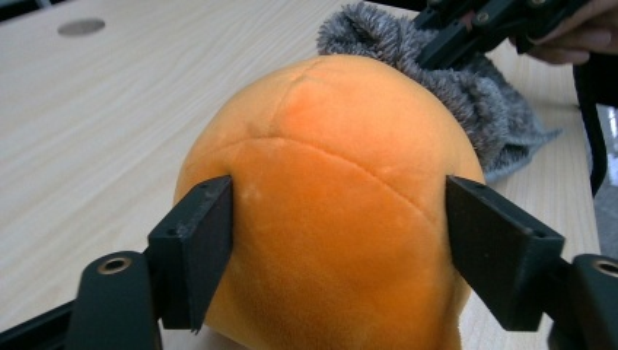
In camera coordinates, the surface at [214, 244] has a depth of seventy-eight millimetres.
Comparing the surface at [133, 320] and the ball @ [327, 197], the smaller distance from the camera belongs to the surface at [133, 320].
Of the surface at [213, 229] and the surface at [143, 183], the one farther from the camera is the surface at [143, 183].
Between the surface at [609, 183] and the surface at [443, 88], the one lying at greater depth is the surface at [609, 183].
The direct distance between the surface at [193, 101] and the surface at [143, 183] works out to ninety-four millimetres.
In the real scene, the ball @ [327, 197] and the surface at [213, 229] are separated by twenty-nine millimetres, point to point.
